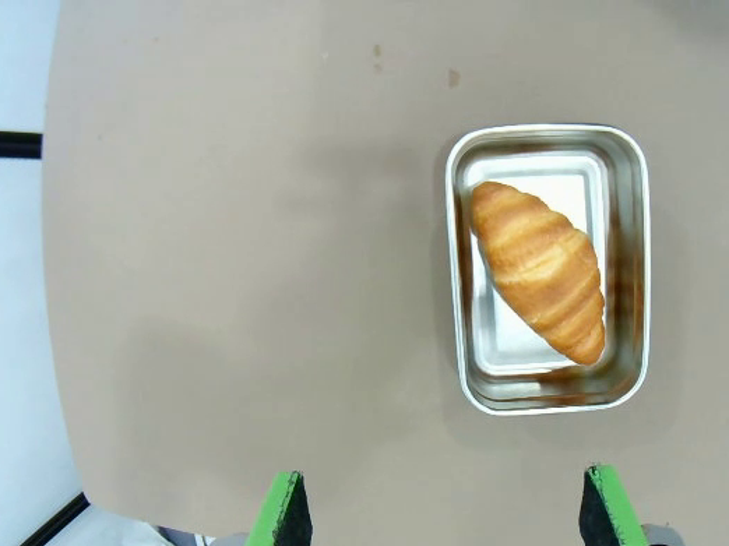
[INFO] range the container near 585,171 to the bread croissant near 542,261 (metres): 0.09
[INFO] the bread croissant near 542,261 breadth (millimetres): 67
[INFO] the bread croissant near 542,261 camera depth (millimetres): 308
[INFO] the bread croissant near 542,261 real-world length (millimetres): 127
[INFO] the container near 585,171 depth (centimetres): 33
